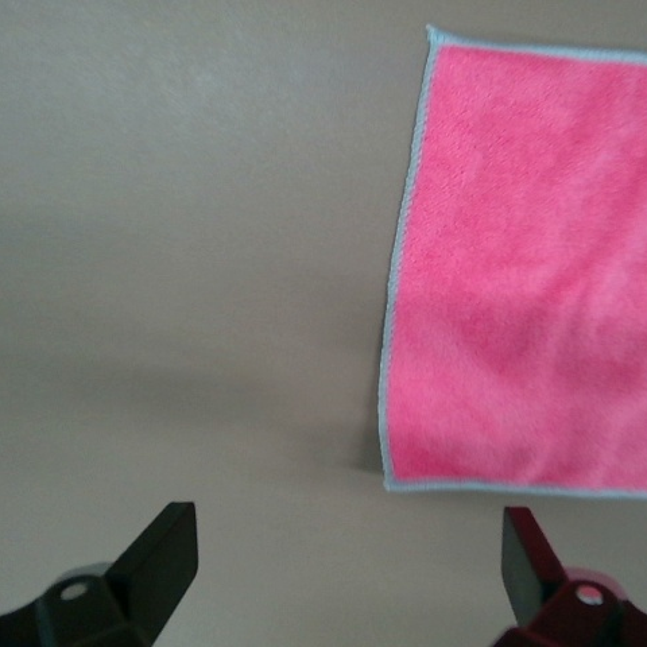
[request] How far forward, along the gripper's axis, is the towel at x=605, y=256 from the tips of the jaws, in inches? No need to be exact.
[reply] Around 5 in.
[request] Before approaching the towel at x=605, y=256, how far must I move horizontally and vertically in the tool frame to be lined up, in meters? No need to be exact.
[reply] Right: 0.13 m, up: 0.08 m.
